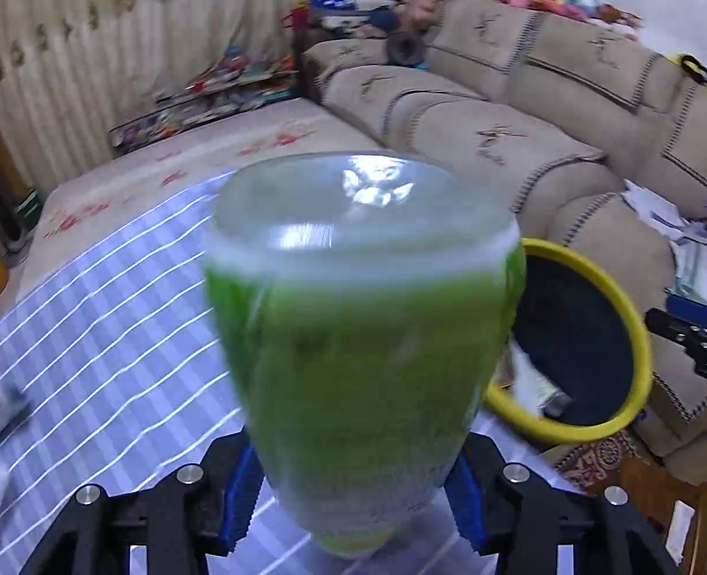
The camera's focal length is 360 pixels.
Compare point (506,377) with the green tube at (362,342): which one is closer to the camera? Closer: the green tube at (362,342)
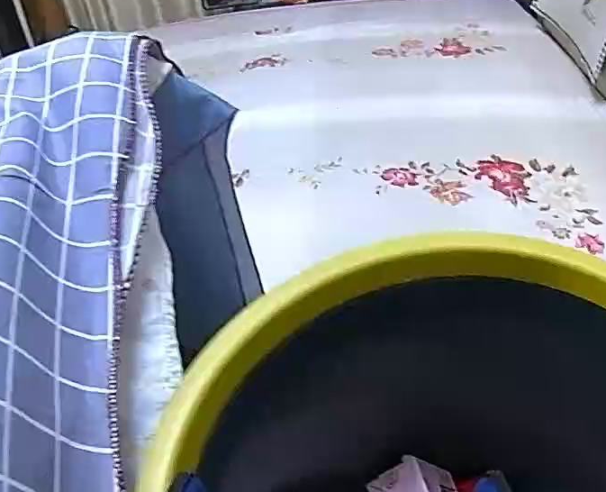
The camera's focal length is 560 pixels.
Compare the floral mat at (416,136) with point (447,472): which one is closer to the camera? Closer: point (447,472)
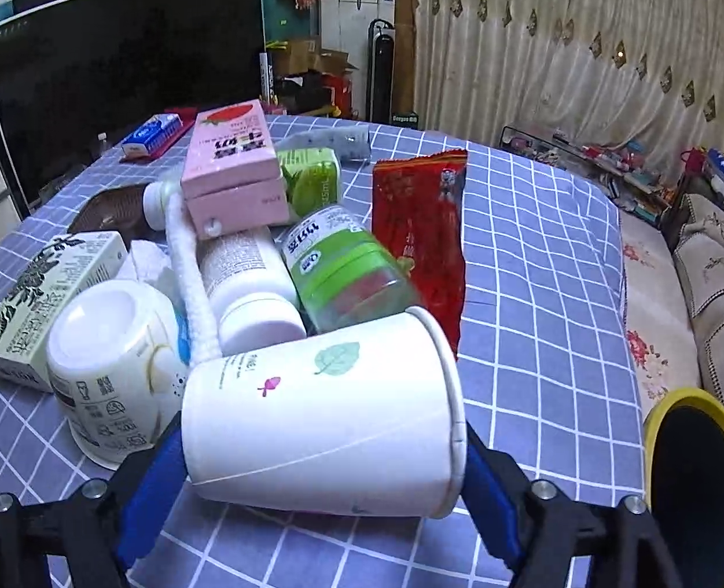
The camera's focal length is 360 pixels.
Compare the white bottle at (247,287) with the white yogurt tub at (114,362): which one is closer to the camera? Closer: the white yogurt tub
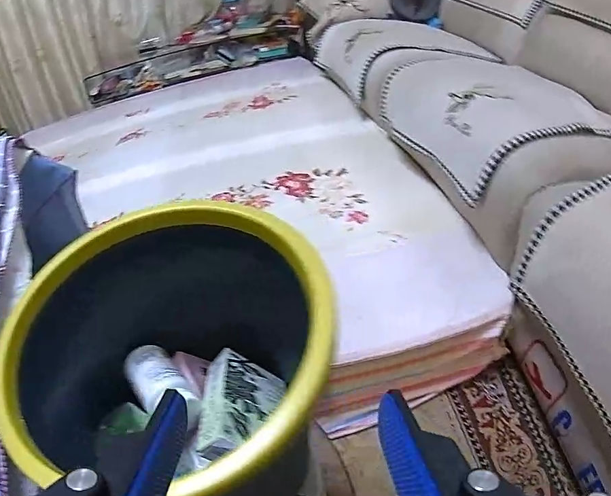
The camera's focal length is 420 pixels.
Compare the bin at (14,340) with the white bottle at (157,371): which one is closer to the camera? Closer: the bin
